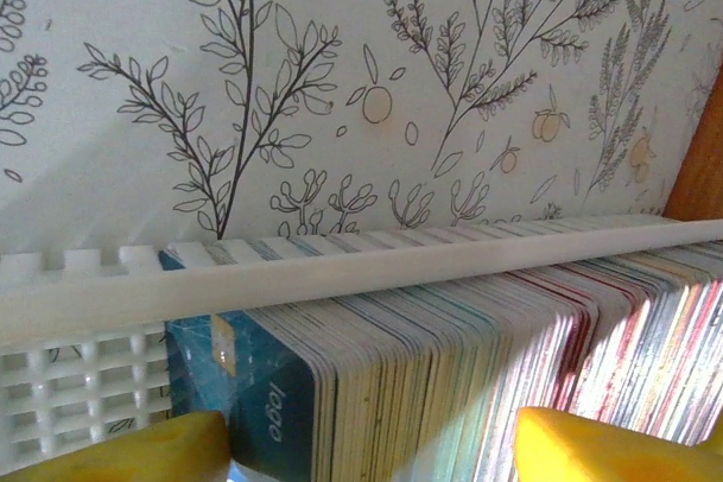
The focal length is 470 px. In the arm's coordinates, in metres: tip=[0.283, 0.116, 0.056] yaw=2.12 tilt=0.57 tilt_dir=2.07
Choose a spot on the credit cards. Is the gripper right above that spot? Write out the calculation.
Credit cards: at (458, 361)
Going straight down, the gripper lands at: (372, 430)
Error right in the image ≈ 0.010 m
Error up in the image ≈ 0.022 m
Image right, in the arm's axes = (cos(yaw), sin(yaw)) = (cos(2.12), sin(2.12)) = (-0.522, 0.853)
Image up, in the arm's axes = (-sin(yaw), cos(yaw)) = (-0.853, -0.522)
Move = error right · image right + error up · image up = 0.010 · (-0.522, 0.853) + 0.022 · (-0.853, -0.522) = (-0.024, -0.003) m
Target = tip + move = (0.283, 0.116) + (-0.024, -0.003) = (0.259, 0.113) m
Distance to move = √((-0.024)² + (-0.003)²) = 0.024 m
Lined up (within 0.02 m)? 0.024 ≥ 0.02, so no
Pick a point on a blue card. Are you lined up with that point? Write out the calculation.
Blue card: at (262, 397)
Going straight down, the gripper lands at: (372, 430)
Error right in the image ≈ -0.021 m
Error up in the image ≈ 0.020 m
Image right, in the arm's axes = (cos(yaw), sin(yaw)) = (cos(2.12), sin(2.12)) = (-0.522, 0.853)
Image up, in the arm's axes = (-sin(yaw), cos(yaw)) = (-0.853, -0.522)
Move = error right · image right + error up · image up = -0.021 · (-0.522, 0.853) + 0.020 · (-0.853, -0.522) = (-0.006, -0.028) m
Target = tip + move = (0.283, 0.116) + (-0.006, -0.028) = (0.277, 0.088) m
Distance to move = √((-0.006)² + (-0.028)²) = 0.029 m
Lined up (within 0.02 m)? 0.029 ≥ 0.02, so no
